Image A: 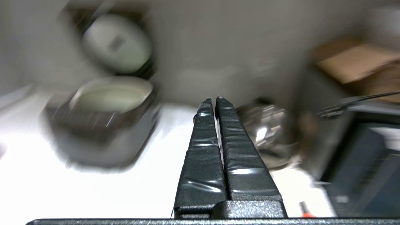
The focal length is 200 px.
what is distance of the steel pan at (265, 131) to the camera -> 76.8 centimeters
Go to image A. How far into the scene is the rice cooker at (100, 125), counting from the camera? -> 48.9 centimeters
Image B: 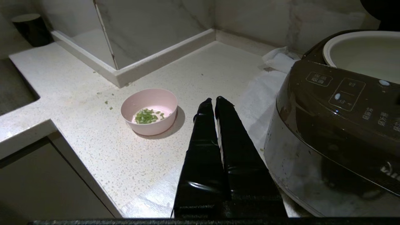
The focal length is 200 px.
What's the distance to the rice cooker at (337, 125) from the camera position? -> 16.9 centimeters
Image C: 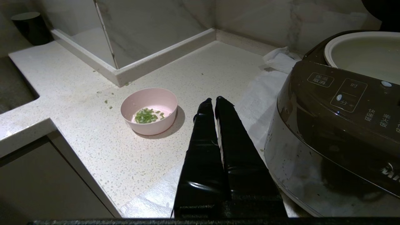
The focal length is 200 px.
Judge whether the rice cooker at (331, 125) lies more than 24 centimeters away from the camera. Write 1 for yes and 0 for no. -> 0
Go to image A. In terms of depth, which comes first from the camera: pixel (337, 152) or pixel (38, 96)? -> pixel (337, 152)
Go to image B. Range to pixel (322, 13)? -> 50.4 centimeters
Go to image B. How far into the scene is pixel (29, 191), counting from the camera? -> 52.5 centimeters
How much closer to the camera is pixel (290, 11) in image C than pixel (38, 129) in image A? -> 18.5 centimeters
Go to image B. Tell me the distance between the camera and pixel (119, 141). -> 40.9 centimeters
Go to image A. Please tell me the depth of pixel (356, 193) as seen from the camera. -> 45.8 centimeters
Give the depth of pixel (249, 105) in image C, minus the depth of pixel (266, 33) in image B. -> -16.3 centimeters
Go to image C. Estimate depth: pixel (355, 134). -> 16.0 centimeters
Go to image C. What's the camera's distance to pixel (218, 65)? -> 61.6 centimeters
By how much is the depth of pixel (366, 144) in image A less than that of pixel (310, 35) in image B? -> 11.2 centimeters
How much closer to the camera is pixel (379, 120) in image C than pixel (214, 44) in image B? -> 57.1 centimeters
